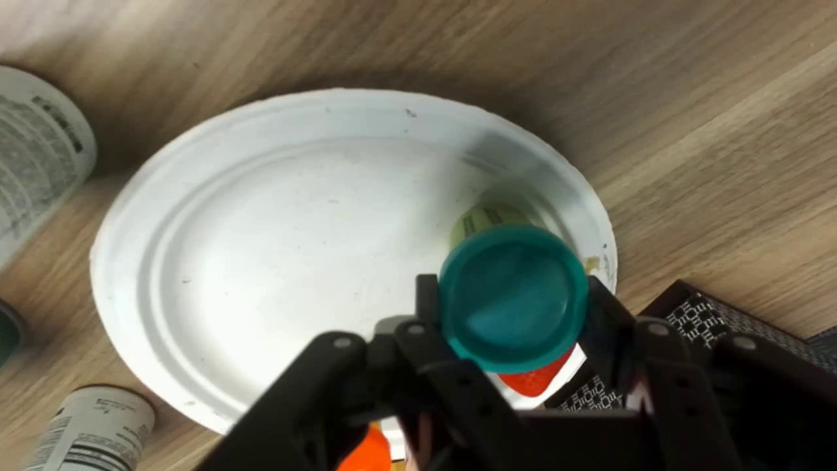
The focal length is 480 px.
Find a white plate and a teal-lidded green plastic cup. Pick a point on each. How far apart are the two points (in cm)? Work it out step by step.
White plate: at (277, 224), depth ≈ 18.7 cm
Teal-lidded green plastic cup: at (512, 279), depth ≈ 15.4 cm
Offset across the image ≈ 8.7 cm
Depth offset = 18.7 - 15.4 = 3.3 cm
Total distance = √(offset across the image² + depth offset²) = √(8.7² + 3.3²) = 9.3 cm
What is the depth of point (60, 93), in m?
0.158
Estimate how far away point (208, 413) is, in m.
0.235
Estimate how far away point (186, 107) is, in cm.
16.6
